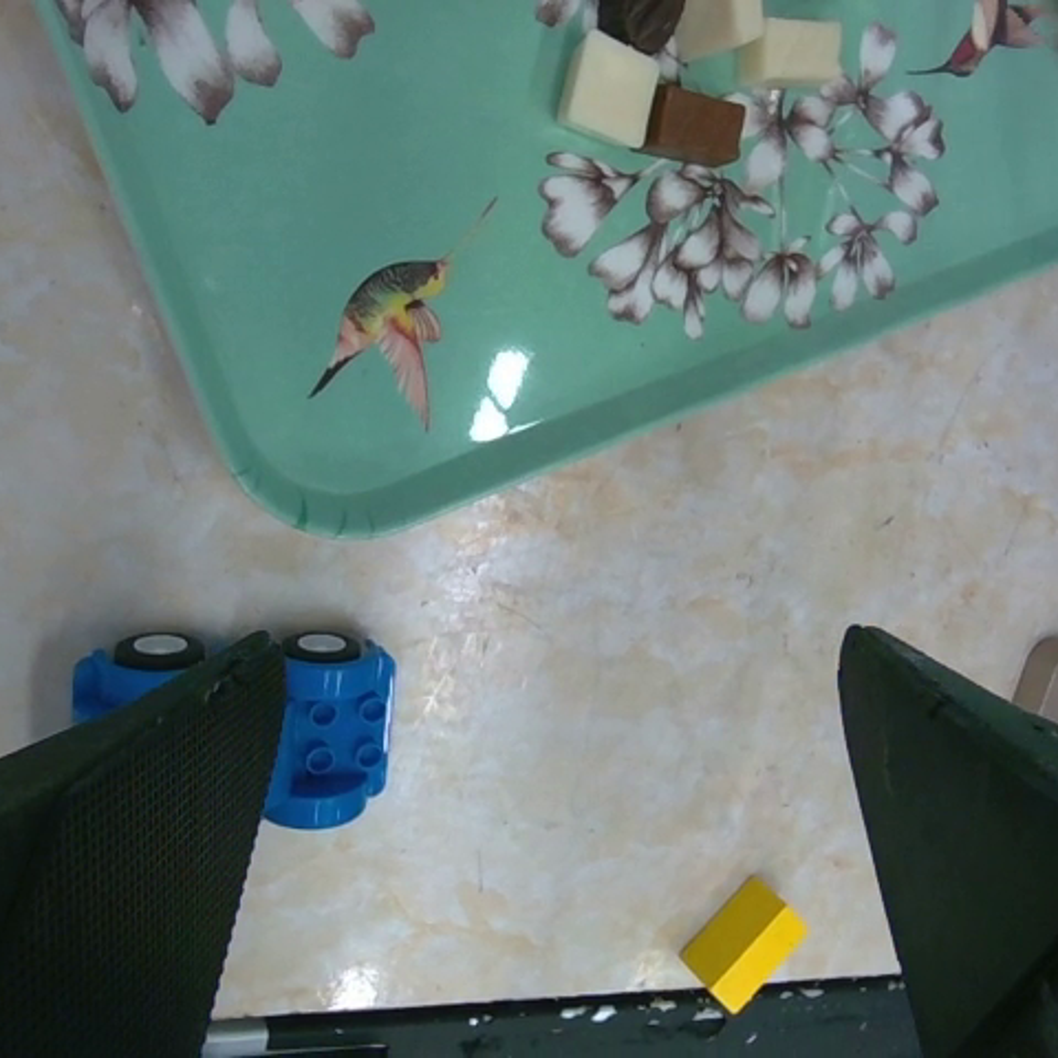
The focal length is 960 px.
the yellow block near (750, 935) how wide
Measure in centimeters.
About 3.4 cm.
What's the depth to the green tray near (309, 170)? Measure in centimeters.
About 27.5 cm.
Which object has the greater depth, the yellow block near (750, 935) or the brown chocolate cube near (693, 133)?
The yellow block.
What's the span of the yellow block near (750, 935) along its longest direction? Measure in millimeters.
About 50 mm.
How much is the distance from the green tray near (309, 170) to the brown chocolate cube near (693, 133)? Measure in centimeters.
About 12.4 cm.
